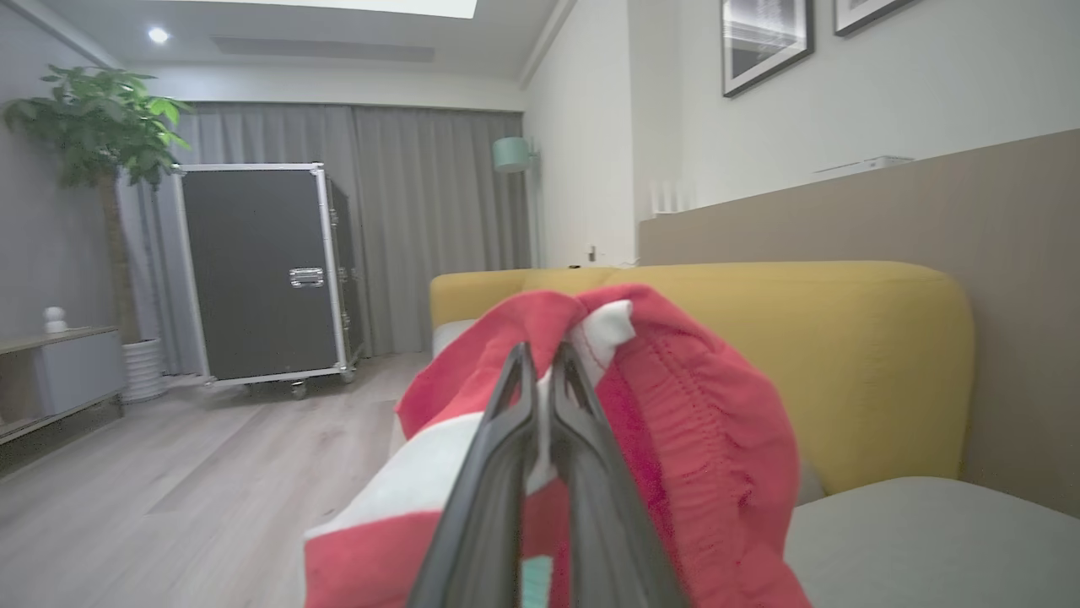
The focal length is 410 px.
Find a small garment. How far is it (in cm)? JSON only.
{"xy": [692, 406], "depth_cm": 10.7}
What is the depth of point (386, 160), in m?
3.329
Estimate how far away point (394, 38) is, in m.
2.854
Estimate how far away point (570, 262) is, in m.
2.798
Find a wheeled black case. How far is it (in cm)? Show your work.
Location: (264, 212)
Edges: (259, 164), (283, 380)
Apparent size = √((283 - 259)² + (380 - 164)²) = 217 px
True size ≈ 115.8 cm
Distance from the camera = focal length · true size / apparent size = 410 · 115.8 / 217 = 218.8 cm
